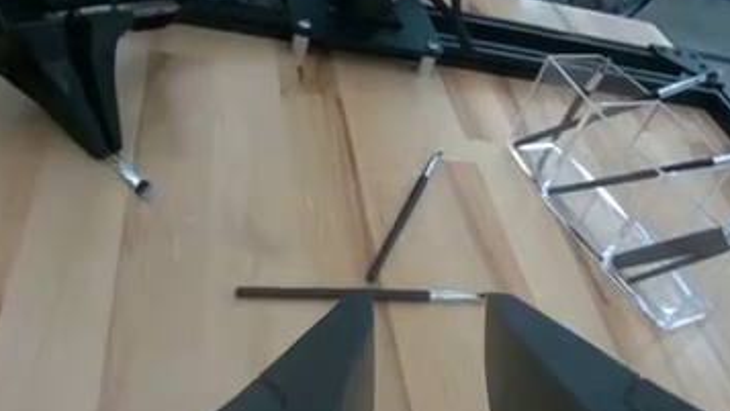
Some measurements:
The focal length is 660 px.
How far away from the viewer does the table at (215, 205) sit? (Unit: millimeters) 378mm
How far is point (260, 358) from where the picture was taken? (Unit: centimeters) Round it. 31cm
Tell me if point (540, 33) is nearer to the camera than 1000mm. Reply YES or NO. YES
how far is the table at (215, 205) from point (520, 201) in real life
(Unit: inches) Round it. 8in
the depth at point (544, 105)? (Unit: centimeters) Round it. 56cm
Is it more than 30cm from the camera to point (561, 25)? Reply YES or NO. YES
